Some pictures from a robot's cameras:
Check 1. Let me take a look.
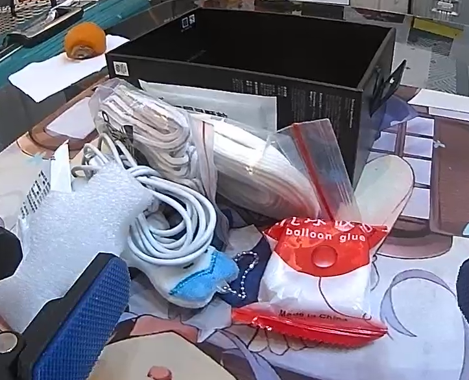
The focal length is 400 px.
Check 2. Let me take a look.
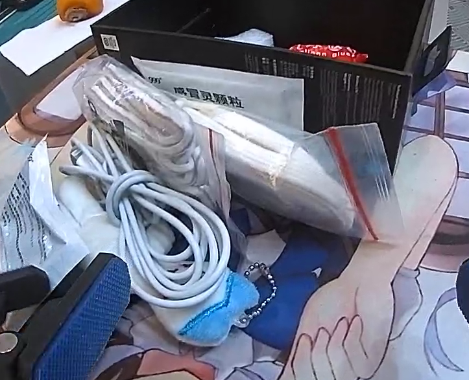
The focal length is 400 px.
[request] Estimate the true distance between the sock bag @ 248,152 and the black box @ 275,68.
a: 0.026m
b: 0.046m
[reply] b
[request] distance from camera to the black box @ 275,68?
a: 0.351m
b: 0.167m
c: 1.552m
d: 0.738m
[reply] b
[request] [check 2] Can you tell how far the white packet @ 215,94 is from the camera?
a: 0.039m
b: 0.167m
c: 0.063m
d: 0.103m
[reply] b
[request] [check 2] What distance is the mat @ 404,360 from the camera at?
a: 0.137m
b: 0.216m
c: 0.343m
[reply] a
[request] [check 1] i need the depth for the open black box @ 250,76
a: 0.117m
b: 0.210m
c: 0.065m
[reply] b
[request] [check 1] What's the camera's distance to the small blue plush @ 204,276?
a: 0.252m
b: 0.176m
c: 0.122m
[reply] b
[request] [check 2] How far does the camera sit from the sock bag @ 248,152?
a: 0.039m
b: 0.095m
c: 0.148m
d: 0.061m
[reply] c
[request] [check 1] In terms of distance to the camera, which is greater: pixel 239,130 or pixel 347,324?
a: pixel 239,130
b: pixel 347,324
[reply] a
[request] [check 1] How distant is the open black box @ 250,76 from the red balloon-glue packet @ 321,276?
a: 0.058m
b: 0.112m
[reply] b
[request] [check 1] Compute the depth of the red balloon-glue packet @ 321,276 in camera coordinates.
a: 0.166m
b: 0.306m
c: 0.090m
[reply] a
